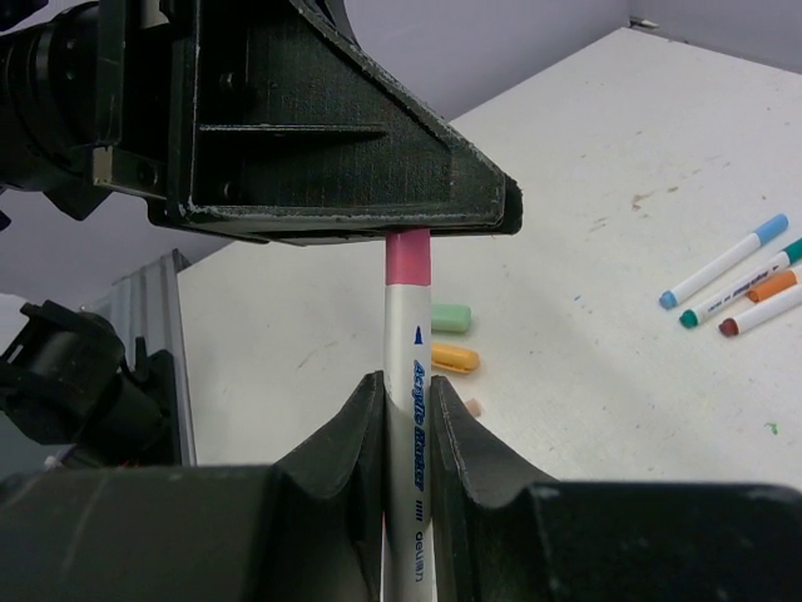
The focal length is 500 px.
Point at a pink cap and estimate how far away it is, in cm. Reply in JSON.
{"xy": [407, 247], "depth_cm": 12.7}
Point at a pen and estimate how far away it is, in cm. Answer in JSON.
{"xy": [407, 294], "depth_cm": 12.6}
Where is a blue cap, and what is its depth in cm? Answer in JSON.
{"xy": [775, 226], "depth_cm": 38.0}
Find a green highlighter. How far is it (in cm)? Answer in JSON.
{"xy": [449, 316], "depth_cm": 41.5}
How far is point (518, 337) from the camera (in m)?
0.399
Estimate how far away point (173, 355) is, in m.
0.519
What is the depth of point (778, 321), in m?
0.339
